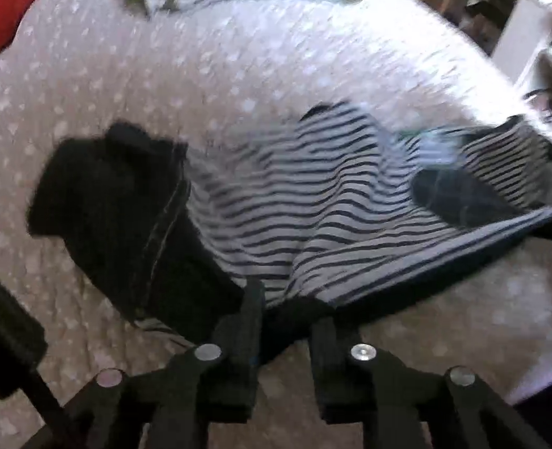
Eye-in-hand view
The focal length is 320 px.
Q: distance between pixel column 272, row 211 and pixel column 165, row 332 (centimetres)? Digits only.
8.6

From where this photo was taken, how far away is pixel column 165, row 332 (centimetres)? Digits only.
15.6

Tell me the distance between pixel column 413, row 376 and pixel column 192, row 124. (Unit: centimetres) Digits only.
23.3

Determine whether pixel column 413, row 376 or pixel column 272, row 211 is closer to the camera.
pixel column 413, row 376

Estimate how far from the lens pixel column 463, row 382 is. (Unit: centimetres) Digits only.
6.3

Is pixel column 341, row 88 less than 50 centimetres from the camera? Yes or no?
Yes.

